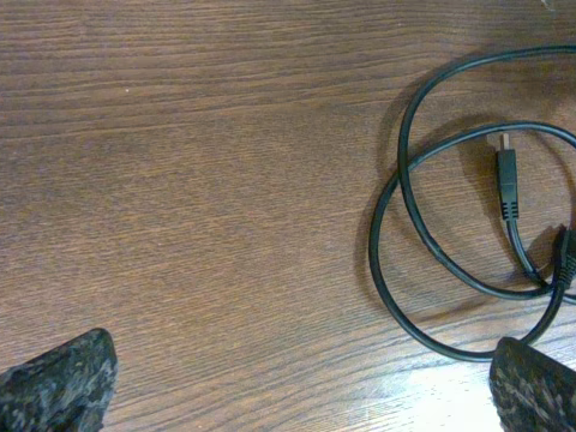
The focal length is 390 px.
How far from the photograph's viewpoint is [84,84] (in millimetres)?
208

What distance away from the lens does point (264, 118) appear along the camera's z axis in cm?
22.1

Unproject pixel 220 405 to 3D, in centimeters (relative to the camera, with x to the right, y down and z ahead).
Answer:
(-3.5, 9.9, 20.5)

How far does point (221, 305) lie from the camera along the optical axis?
0.209 m

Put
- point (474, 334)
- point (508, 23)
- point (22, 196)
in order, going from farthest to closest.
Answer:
point (508, 23) → point (474, 334) → point (22, 196)

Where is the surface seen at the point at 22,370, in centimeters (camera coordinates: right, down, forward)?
(-4.8, 2.8, 7.3)

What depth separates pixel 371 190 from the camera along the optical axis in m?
0.227

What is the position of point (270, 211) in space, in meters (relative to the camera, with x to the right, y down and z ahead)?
(-0.009, -0.002, 0.217)

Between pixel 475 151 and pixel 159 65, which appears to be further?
pixel 475 151

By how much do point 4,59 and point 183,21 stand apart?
0.091 meters

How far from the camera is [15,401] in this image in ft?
0.212

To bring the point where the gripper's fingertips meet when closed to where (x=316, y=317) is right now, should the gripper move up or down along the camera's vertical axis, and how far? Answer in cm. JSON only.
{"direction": "down", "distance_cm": 2.2}

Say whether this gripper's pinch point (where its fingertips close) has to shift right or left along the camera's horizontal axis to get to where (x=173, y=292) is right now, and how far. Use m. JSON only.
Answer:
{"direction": "left", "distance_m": 0.064}

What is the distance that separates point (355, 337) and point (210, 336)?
0.080 meters

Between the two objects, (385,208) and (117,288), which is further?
(385,208)

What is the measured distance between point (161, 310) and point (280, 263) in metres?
0.066

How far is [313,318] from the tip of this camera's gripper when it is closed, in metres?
0.123

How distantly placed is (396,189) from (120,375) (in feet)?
0.590

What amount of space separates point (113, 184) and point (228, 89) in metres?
0.080

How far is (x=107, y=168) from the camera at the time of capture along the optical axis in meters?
0.206

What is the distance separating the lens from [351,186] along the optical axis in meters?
0.225

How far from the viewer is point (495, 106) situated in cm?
24.5

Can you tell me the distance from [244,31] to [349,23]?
64 mm

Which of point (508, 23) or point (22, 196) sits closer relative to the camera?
point (22, 196)

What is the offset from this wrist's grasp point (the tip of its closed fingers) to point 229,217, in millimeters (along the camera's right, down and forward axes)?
(-36, -33, 119)

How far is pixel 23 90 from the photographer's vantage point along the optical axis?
0.668 feet

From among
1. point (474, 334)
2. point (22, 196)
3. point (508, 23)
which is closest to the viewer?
point (22, 196)
